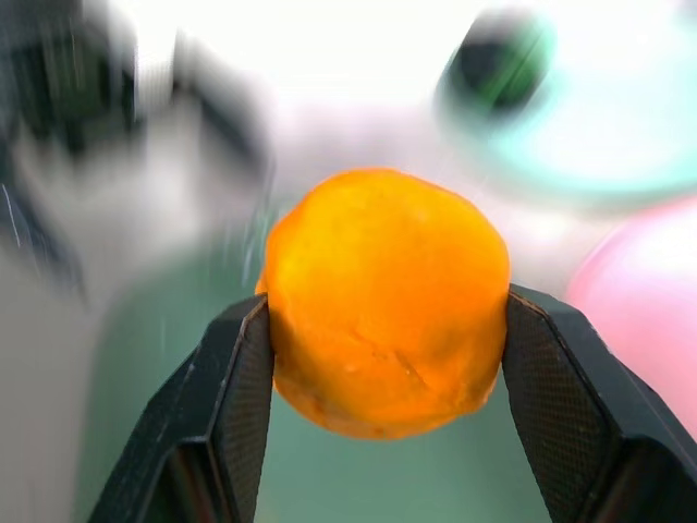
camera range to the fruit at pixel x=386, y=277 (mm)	84
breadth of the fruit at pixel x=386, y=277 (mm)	49
